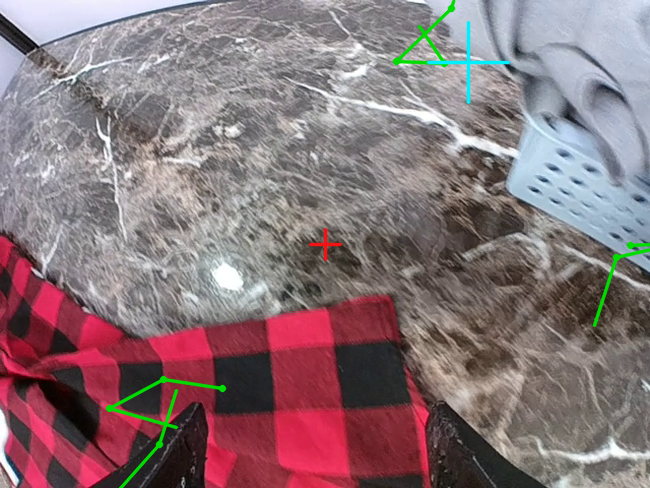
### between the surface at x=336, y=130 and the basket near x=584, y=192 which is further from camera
The surface at x=336, y=130.

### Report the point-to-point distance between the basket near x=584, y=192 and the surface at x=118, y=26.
55.6 cm.

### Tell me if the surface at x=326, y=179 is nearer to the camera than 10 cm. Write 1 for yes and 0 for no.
0

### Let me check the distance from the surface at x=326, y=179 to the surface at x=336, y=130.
3.9 cm.

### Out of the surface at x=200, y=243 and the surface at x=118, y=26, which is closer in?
The surface at x=200, y=243.

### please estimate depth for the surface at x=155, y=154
27.5 cm.

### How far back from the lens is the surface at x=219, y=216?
24.1 cm.

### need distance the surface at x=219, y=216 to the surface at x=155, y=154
9.8 cm.

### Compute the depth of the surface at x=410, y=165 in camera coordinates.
21.6 cm.

